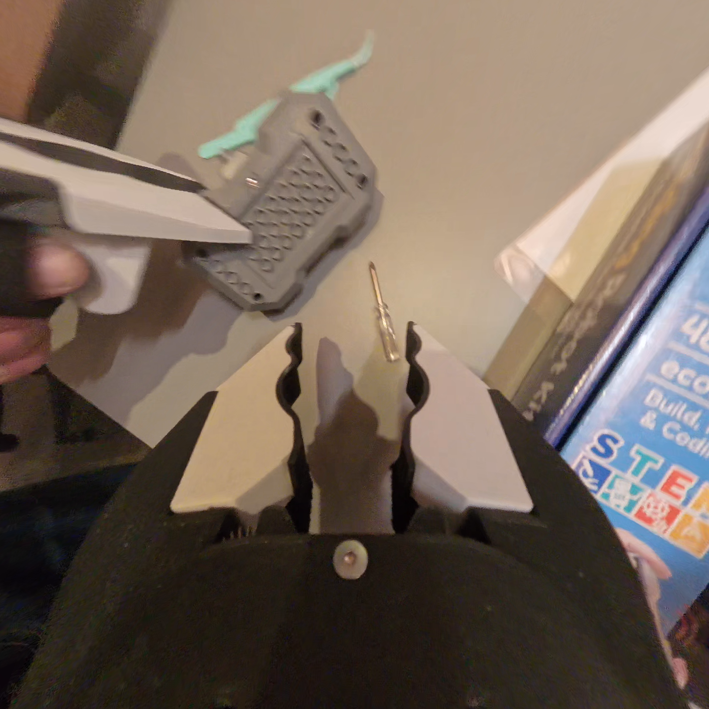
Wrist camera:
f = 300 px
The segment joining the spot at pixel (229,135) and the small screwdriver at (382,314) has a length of 6 inches.
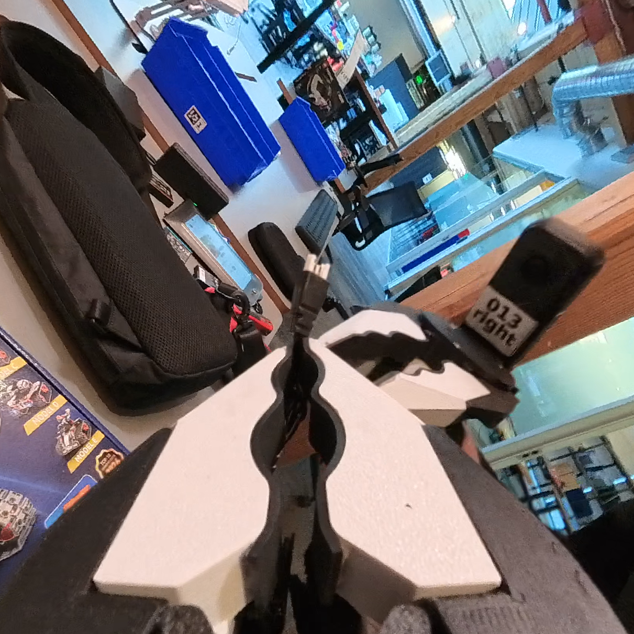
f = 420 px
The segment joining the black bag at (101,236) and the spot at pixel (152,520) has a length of 17 inches.
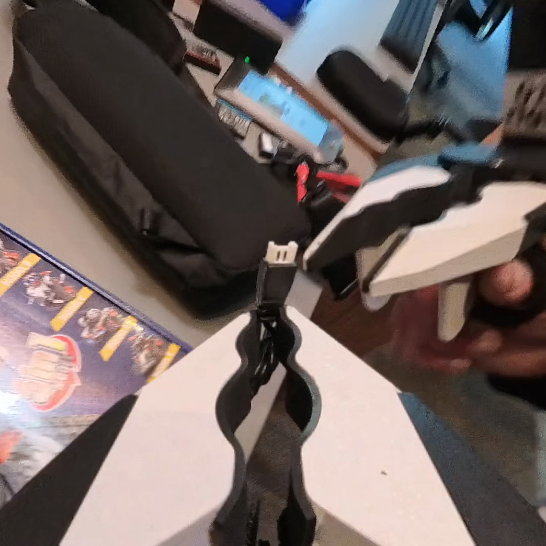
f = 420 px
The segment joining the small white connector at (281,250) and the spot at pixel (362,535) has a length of 3 inches.
